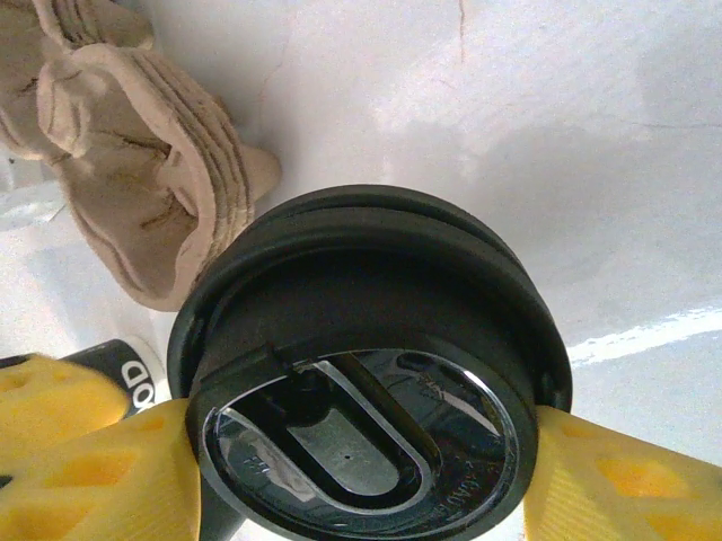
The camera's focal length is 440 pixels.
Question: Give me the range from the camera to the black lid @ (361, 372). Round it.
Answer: 8 cm.

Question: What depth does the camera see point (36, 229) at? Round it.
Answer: 41 cm.

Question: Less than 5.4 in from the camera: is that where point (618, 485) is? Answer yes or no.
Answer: yes

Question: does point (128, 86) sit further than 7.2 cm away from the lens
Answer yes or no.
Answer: yes

